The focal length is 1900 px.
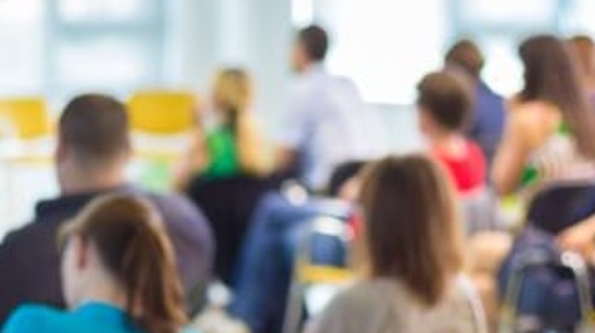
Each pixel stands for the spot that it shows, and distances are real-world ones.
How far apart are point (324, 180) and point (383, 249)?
162 inches

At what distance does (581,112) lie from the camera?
7304mm

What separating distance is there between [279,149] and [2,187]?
301cm

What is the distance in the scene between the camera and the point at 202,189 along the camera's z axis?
7717 millimetres

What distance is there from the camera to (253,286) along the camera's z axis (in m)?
7.75

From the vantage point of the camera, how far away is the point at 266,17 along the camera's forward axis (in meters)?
12.0

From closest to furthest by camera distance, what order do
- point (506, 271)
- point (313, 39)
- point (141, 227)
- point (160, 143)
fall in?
1. point (141, 227)
2. point (506, 271)
3. point (313, 39)
4. point (160, 143)

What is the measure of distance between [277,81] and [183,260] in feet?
22.3

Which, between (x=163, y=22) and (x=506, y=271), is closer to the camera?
(x=506, y=271)

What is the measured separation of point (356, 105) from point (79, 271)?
5.04m

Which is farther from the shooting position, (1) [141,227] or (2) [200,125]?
(2) [200,125]

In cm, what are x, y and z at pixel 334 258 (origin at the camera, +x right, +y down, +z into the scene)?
(14, 36, 745)

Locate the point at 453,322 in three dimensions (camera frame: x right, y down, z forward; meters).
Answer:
(0.36, 0.36, 4.43)

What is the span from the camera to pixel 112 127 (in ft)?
17.1

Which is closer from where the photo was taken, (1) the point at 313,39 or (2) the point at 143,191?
(2) the point at 143,191

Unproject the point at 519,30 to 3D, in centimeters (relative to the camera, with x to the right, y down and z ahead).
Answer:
(128, -79, 1113)

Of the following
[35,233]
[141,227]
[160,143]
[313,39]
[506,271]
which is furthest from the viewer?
[160,143]

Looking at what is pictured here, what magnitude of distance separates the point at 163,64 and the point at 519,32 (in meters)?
2.50

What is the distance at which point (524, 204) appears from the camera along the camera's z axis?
704 centimetres

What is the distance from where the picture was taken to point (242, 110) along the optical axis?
25.1 feet

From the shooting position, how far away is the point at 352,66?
40.0ft

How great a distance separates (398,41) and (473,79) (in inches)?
146

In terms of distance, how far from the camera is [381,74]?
12028 millimetres
